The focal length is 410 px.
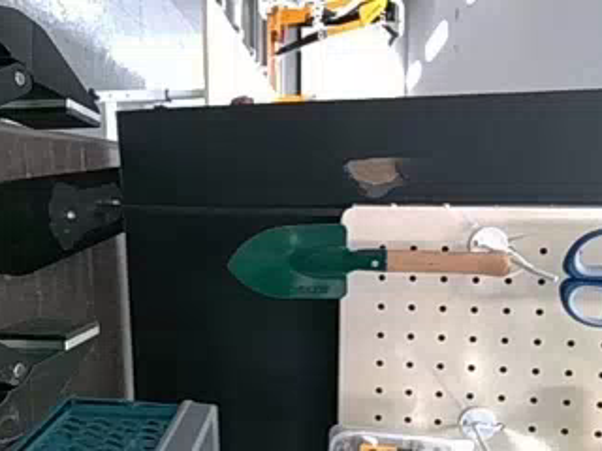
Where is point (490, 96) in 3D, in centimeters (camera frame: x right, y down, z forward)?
(18.7, -12.8, 41.3)

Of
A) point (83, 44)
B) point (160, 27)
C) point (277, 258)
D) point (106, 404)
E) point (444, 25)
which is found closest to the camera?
point (277, 258)

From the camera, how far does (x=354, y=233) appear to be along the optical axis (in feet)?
1.31

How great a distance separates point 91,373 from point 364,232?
0.33 metres

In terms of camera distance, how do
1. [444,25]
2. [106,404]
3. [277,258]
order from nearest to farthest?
[277,258]
[106,404]
[444,25]

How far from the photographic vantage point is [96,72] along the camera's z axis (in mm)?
1719

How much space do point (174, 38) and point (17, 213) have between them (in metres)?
2.59

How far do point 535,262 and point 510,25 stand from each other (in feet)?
12.64

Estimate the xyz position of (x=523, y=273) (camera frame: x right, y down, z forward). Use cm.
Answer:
(20.7, 4.5, 39.2)

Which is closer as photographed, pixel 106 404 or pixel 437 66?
pixel 106 404

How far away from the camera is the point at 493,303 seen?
1.302ft

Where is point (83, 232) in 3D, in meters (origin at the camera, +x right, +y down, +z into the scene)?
(-0.223, 0.007, 0.403)

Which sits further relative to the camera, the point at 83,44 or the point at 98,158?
the point at 83,44

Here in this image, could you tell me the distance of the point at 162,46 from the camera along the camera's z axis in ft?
7.81

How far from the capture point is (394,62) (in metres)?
5.90

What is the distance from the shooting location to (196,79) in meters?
2.96

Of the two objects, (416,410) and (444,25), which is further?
(444,25)

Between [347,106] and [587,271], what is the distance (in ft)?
0.85

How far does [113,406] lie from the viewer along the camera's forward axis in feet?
1.25

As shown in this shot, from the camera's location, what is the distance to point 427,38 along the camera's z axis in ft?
16.23

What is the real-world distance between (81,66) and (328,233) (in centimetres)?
173.1

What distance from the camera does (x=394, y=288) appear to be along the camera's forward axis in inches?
15.88

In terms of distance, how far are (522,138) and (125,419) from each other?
0.47 meters
